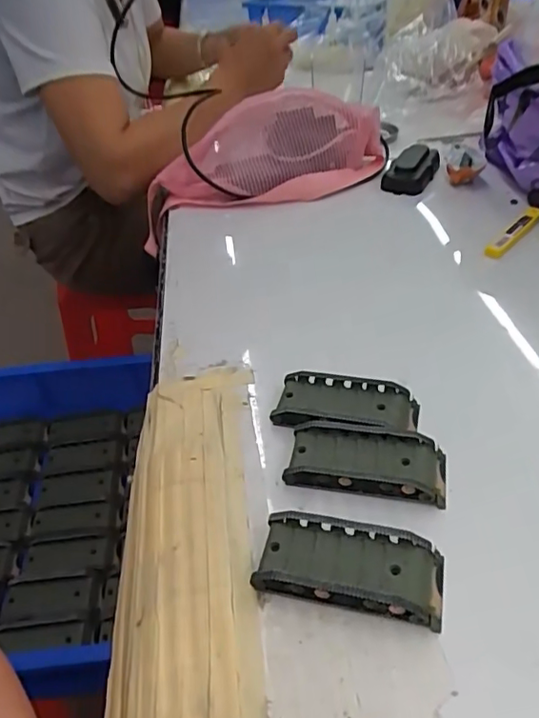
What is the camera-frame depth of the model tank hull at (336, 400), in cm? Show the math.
Edges: (279, 400), (419, 405)
True size across the line of sight ≈ 9.9 cm
Apparent size = sqrt((419 - 279)^2 + (405 - 400)^2) = 140 px
Focal length ≈ 560 px
Distance = focal length * true size / apparent size = 560 * 9.9 / 140 = 39.6 cm
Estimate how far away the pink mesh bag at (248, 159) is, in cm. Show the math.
Edges: (148, 196), (379, 115)
True size across the line of sight ≈ 30.6 cm
Apparent size = sqrt((379 - 148)^2 + (196 - 115)^2) = 245 px
Distance = focal length * true size / apparent size = 560 * 30.6 / 245 = 69.9 cm
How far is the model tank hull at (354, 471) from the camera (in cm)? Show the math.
Edges: (293, 449), (445, 473)
True size across the line of sight ≈ 9.8 cm
Apparent size = sqrt((445 - 293)^2 + (473 - 449)^2) = 154 px
Distance = focal length * true size / apparent size = 560 * 9.8 / 154 = 35.6 cm
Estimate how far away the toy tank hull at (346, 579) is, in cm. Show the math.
Edges: (265, 545), (442, 587)
True size across the line of sight ≈ 9.9 cm
Apparent size = sqrt((442 - 265)^2 + (587 - 545)^2) = 182 px
Distance = focal length * true size / apparent size = 560 * 9.9 / 182 = 30.5 cm
